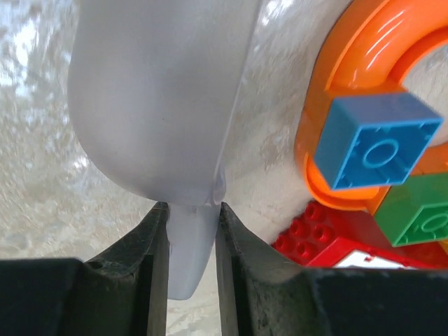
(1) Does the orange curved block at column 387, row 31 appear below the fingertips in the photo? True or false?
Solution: False.
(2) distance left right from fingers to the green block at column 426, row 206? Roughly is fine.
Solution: It's 11cm to the right.
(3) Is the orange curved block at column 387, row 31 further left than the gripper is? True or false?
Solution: False.
